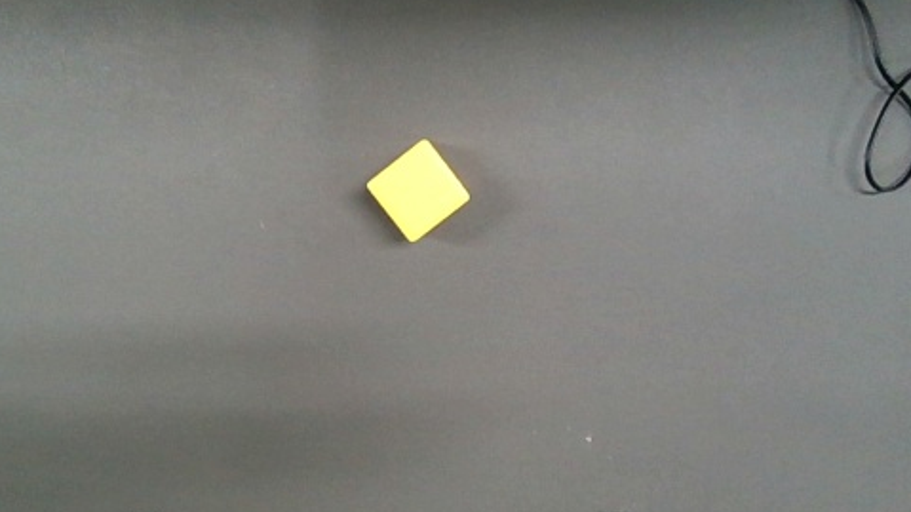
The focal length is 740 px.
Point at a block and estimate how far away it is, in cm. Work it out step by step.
Pixel: (419, 189)
Edges: (384, 216), (450, 167)
Size in pixels = sqrt((450 - 384)**2 + (216 - 167)**2) = 82 px
Physical size ~ 5.4 cm
Depth = focal length * physical size / size in pixels = 740 * 5.4 / 82 = 48.7 cm
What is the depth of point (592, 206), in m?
0.537
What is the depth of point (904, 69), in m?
0.513
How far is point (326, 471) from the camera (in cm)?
57.9
